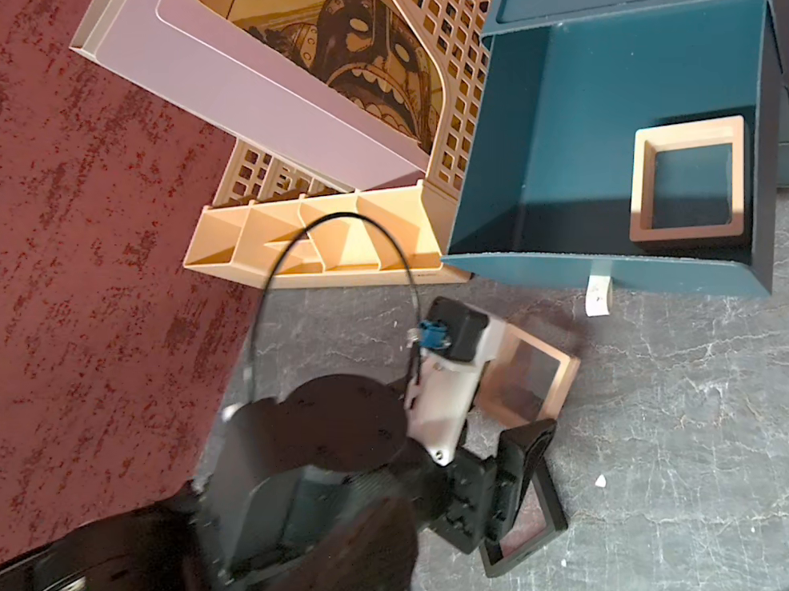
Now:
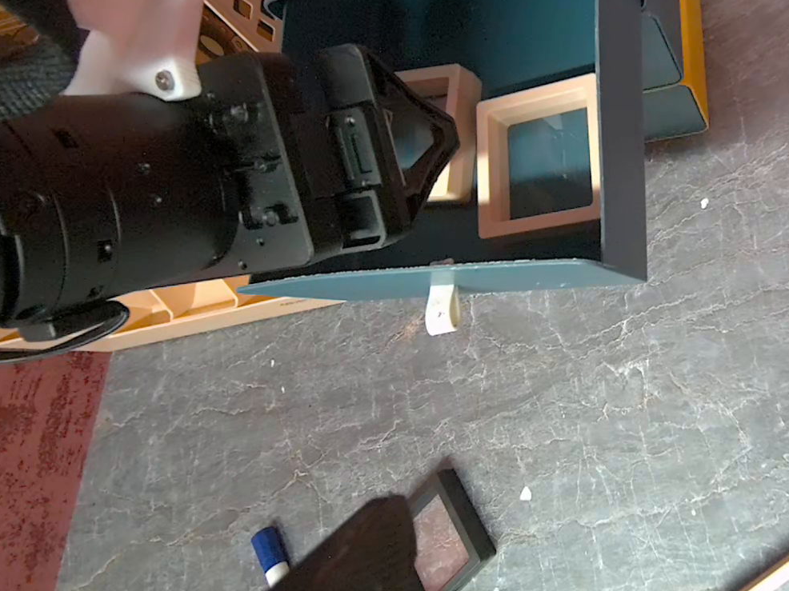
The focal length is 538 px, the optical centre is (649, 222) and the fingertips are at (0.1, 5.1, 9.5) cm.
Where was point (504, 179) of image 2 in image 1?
[650, 194]
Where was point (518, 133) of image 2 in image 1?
[666, 158]
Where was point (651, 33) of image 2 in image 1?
[784, 98]
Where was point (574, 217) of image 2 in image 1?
[714, 232]
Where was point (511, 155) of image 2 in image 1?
[658, 176]
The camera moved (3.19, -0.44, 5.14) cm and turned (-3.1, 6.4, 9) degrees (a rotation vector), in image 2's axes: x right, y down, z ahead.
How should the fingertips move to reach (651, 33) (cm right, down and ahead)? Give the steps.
Same point in image 1: (784, 98)
Lens distortion: small
Without the rotation = (784, 98) rotated by (3.1, -6.4, -9) degrees = (700, 55)
Disparity in x = 700 - 651 = 49 px
Pixels from centre = 700 - 649 = 51 px
Depth = (focal length * move right - pixels from centre * move ahead) / disparity = (538 * 3.19 - 51 * 5.14) / 49 = (1716.22 - 262.14) / 49 = 1454.08 / 49 = 29.7 cm
Right of the camera ~ 0.1 cm
Down from the camera ~ -9.8 cm
Offset = (right, down, depth) - fingertips = (0.1, -9.8, 29.7) - (0.1, 5.1, 9.5) = (0.0, -14.9, 20.2) cm
Between the fingers? no
